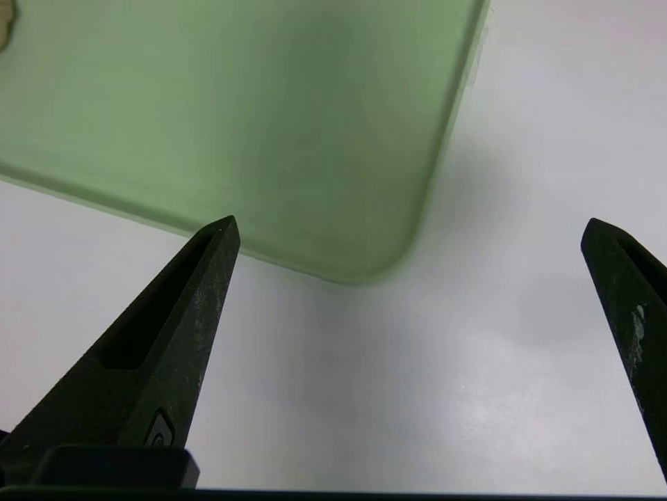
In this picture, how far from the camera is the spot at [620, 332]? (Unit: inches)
3.7 inches
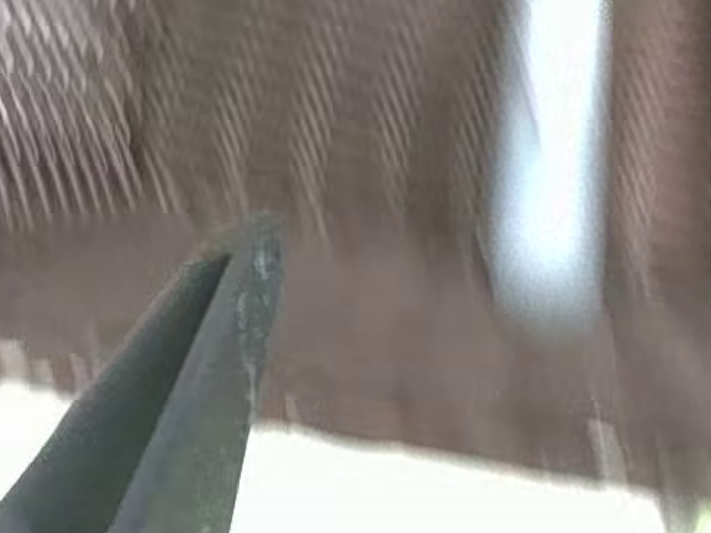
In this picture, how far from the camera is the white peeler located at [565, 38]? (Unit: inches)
9.5 inches
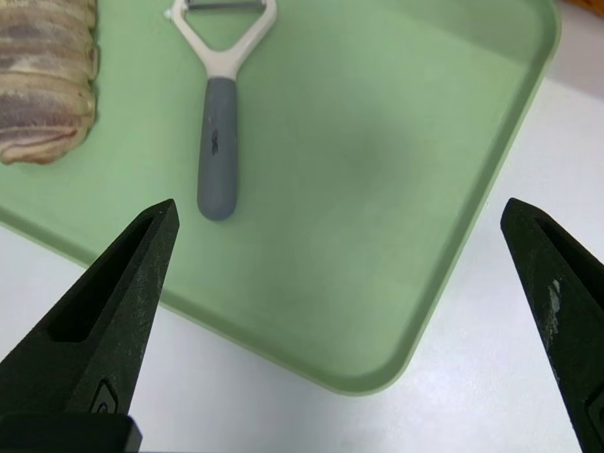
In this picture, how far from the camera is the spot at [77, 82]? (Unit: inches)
10.0 inches
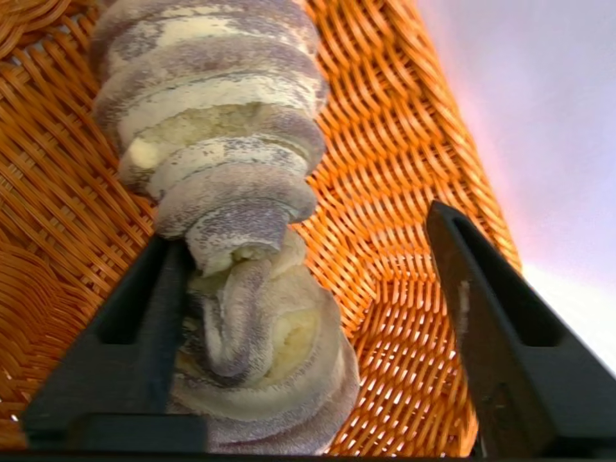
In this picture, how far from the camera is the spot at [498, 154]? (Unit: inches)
8.8 inches
